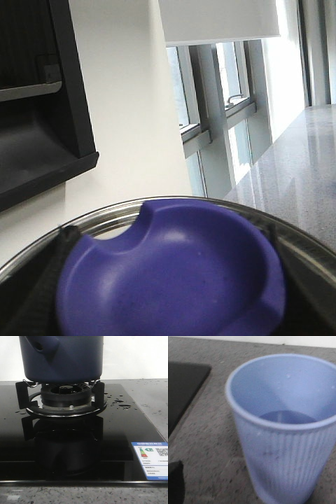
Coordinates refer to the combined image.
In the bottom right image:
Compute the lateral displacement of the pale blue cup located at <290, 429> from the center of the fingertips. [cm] right by 0.6 cm
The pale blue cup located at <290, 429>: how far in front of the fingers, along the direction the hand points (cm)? ~1.5 cm
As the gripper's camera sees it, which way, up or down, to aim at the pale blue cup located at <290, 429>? up
